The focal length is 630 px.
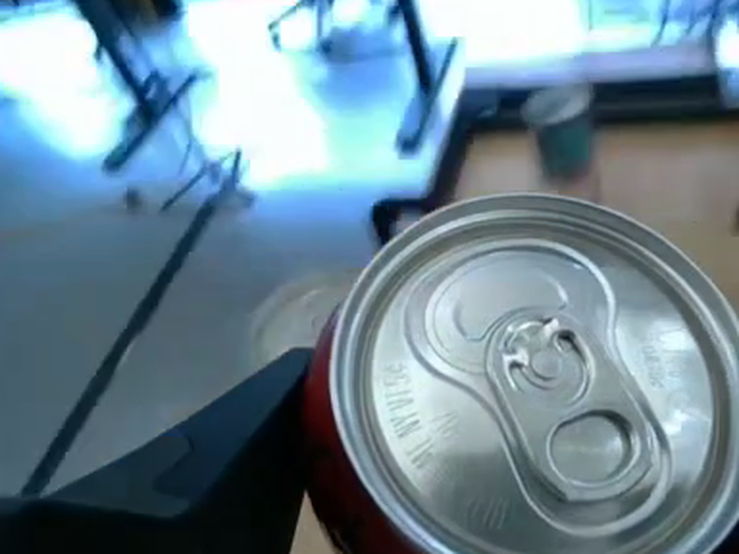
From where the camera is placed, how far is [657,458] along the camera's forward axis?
7.4cm

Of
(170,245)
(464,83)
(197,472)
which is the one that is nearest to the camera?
(197,472)

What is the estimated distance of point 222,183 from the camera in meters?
2.43

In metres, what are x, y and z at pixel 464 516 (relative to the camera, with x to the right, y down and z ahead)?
(0.011, 0.028, 0.073)

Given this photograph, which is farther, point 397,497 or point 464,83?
point 464,83

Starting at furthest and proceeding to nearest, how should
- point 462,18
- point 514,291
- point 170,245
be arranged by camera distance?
1. point 462,18
2. point 170,245
3. point 514,291

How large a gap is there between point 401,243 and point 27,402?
210.8 centimetres

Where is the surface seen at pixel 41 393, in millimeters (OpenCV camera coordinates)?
(-970, 346, 1912)

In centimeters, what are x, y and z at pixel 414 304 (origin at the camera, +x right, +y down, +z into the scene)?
(0.6, 0.4, 8.6)

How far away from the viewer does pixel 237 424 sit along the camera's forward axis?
7.7cm

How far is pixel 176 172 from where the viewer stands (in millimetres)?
2569

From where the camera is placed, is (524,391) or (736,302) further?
(736,302)

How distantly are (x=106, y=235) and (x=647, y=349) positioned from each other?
2526 mm

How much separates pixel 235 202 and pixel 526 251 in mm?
2296

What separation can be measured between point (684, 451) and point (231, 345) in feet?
5.95

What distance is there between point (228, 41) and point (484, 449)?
357.4 cm

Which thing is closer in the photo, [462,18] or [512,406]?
[512,406]

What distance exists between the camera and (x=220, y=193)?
2378 mm

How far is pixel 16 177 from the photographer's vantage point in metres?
2.91

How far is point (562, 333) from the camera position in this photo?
0.269ft

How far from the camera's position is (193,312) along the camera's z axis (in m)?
1.97

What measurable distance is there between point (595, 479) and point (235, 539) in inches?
1.68

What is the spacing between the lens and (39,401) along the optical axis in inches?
74.63
